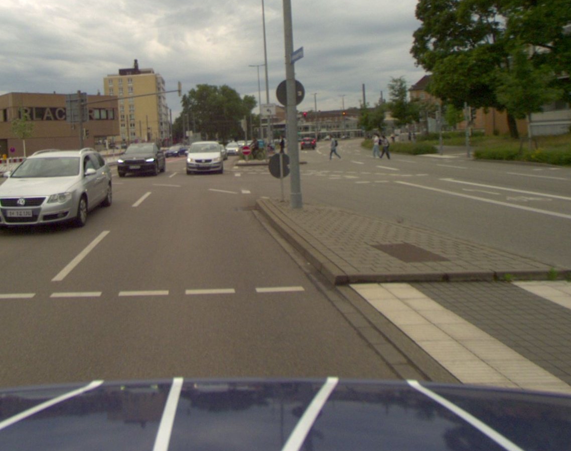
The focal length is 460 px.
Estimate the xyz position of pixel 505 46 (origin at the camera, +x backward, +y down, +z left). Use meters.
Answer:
(-38.34, -14.01, -16.35)

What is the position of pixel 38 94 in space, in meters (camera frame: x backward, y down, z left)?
(-41.31, -13.12, 25.32)

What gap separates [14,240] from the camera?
7656 millimetres

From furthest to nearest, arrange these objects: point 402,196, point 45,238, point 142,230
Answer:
point 402,196 > point 142,230 > point 45,238

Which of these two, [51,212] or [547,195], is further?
[547,195]

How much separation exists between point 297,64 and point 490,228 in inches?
189

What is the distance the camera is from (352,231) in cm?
866

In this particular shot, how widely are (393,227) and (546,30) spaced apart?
33.5m

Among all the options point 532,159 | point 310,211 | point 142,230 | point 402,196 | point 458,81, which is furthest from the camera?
point 458,81

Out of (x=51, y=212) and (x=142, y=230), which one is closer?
(x=51, y=212)

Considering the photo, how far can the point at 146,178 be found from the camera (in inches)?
809

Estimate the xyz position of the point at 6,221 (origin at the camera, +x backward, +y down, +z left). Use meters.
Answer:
(-7.18, 0.00, 4.85)

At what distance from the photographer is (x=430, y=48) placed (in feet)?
145

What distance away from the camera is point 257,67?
62.8m

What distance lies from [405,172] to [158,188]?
12.8 metres

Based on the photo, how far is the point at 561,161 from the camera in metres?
22.8

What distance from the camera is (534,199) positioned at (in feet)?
45.3

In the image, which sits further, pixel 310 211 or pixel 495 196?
pixel 495 196

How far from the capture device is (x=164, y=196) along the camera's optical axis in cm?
1374

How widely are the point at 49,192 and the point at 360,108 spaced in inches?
2895

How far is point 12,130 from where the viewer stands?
34197 mm

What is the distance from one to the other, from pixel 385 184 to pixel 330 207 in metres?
6.01

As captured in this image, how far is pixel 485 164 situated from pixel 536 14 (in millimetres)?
14308
